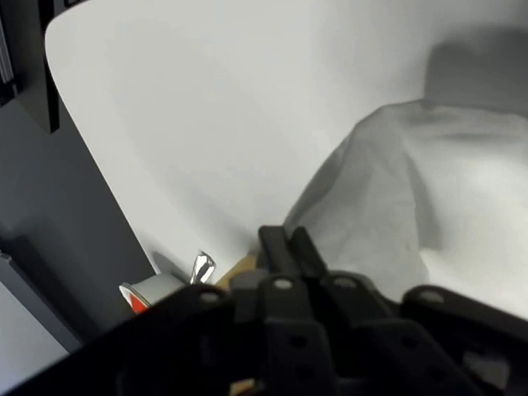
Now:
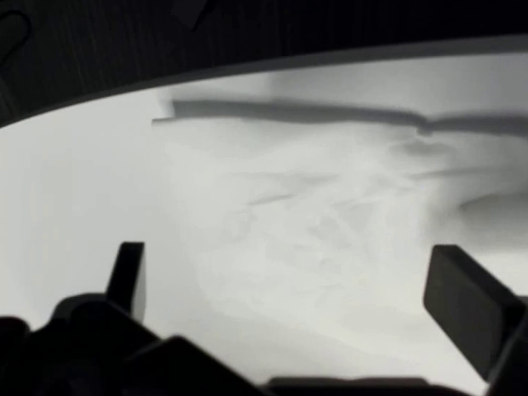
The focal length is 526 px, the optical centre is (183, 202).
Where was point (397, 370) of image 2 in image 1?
[452, 271]
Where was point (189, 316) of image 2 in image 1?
[268, 189]
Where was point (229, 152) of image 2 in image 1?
[298, 43]
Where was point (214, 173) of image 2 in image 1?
[284, 63]
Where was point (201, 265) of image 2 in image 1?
[276, 146]
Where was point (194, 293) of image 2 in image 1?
[271, 169]
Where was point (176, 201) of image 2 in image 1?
[252, 84]
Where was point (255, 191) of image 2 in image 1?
[322, 85]
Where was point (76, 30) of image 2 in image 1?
out of view
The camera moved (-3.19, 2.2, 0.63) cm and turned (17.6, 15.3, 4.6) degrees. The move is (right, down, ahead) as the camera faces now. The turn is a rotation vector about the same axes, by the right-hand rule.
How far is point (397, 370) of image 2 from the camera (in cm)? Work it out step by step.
In image 1: (452, 271)
Lens distortion: small
Without the rotation = (452, 271) rotated by (-17.6, -15.3, -4.6) degrees = (317, 416)
Disparity in x = 317 − 397 = -80 px
Pixels from centre = 317 − 183 = 134 px
Depth = (focal length × move right − pixels from centre × move ahead) / disparity = (526 × (-3.19) − 134 × 0.63) / (-80) = (-1677.94 − 84.42) / (-80) = -1762.36 / (-80) = 22.0 cm
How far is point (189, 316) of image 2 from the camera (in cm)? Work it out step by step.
In image 1: (268, 189)
Lens distortion: small
Without the rotation = (268, 189) rotated by (-17.6, -15.3, -4.6) degrees = (132, 354)
Disparity in x = 132 − 189 = -57 px
Pixels from centre = 132 − 183 = -51 px
Depth = (focal length × move right − pixels from centre × move ahead) / disparity = (526 × (-3.19) − (-51) × 0.63) / (-57) = (-1677.94 − (-32.13)) / (-57) = -1645.81 / (-57) = 28.9 cm
